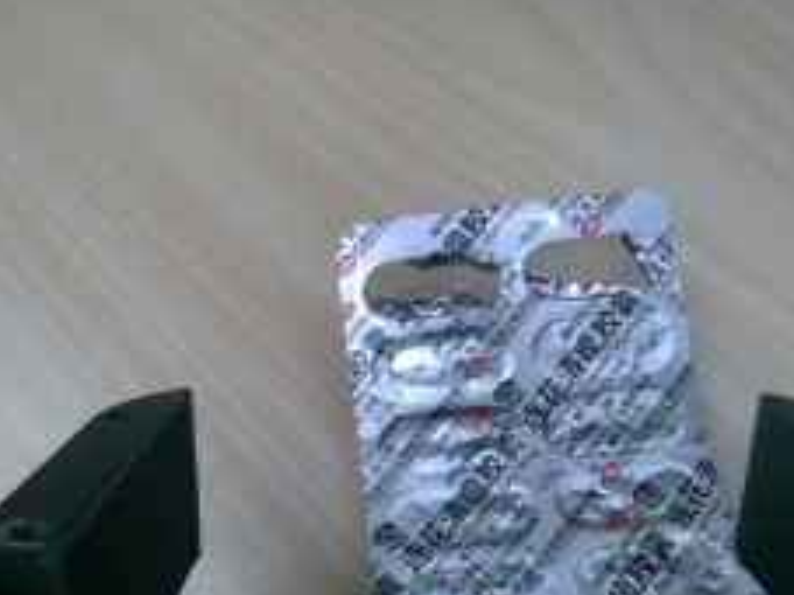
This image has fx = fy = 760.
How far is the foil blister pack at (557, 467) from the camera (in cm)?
12.5
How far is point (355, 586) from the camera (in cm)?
12.7
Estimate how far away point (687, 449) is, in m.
0.125
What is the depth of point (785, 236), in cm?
14.7
